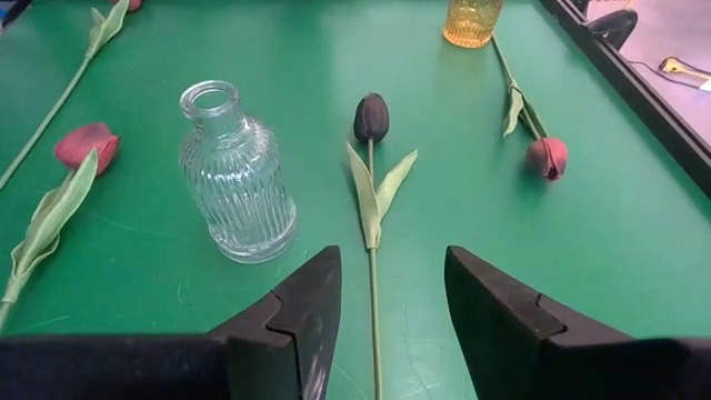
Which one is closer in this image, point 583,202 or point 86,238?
point 86,238

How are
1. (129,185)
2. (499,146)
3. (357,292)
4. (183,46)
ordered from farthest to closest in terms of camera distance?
1. (183,46)
2. (499,146)
3. (129,185)
4. (357,292)

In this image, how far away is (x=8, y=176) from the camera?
0.303 meters

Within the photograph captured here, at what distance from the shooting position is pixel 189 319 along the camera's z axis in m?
0.240

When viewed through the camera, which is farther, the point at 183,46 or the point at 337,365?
the point at 183,46

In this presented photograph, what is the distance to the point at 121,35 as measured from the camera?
0.442 m

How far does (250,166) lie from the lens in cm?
20.6

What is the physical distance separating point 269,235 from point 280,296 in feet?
0.620

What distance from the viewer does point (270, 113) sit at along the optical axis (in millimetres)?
366

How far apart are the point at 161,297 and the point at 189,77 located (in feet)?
0.846

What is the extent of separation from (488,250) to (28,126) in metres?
0.438

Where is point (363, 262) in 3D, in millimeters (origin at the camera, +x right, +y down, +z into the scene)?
(2, 45, 271)

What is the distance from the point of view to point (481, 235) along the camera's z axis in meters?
0.291

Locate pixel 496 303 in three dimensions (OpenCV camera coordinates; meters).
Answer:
(0.027, 0.020, 0.071)

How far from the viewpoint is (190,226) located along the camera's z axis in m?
0.284

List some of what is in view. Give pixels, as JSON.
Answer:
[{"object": "clear ribbed bottle", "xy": [234, 171]}]

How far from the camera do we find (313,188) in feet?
1.020

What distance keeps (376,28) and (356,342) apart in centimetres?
40.3
